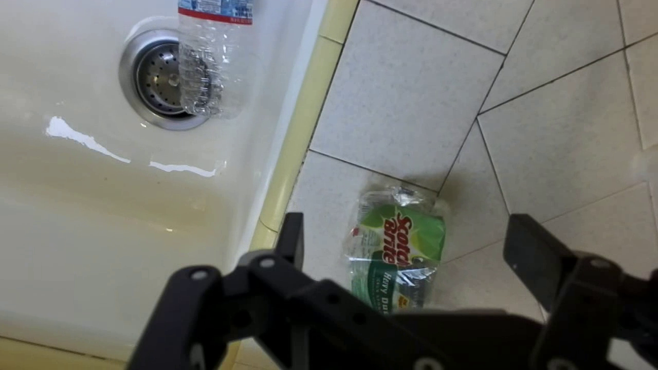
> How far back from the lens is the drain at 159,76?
17.4 inches.
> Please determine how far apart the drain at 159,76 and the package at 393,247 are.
13.5 inches.
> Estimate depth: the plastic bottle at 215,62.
16.2 inches.
